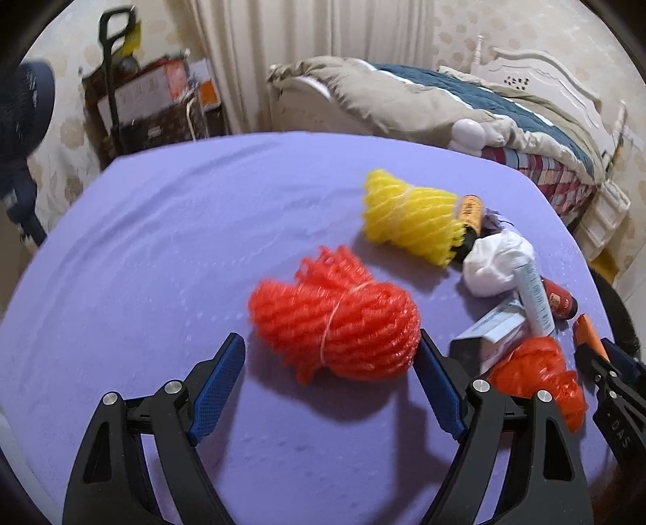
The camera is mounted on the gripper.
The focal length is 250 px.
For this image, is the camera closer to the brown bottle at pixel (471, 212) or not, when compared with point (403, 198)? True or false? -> false
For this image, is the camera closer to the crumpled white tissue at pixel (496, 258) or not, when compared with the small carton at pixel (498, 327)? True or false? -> false
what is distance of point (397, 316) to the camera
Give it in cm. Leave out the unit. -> 9.4
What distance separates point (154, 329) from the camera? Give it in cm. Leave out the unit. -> 13.0
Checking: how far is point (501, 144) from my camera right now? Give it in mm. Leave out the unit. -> 351
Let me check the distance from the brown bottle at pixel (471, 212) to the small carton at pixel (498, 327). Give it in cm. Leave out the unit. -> 10.8
